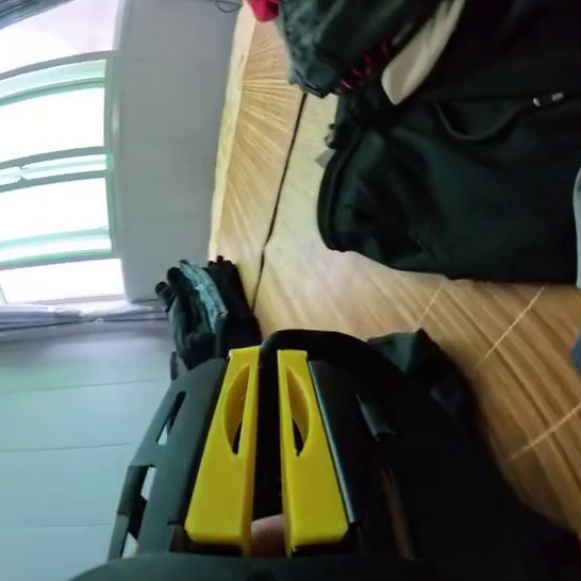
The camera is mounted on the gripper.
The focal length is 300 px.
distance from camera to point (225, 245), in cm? 121.1
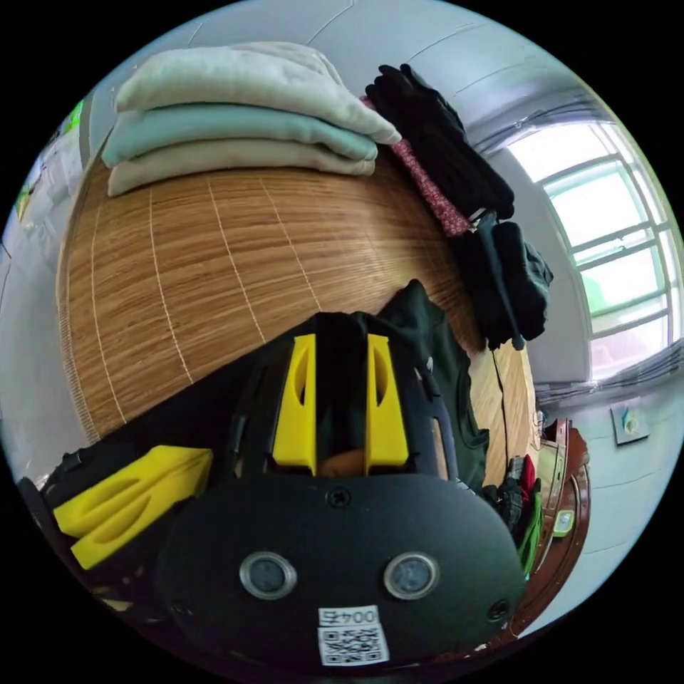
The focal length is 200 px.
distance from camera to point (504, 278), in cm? 44.4
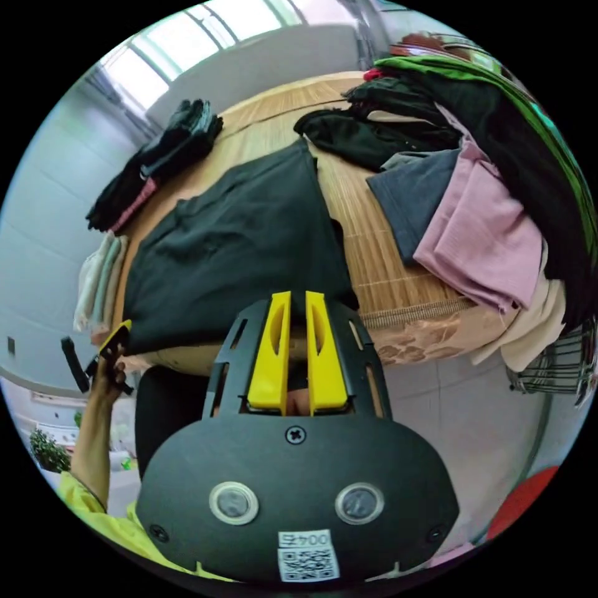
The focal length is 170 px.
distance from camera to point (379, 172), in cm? 23.5
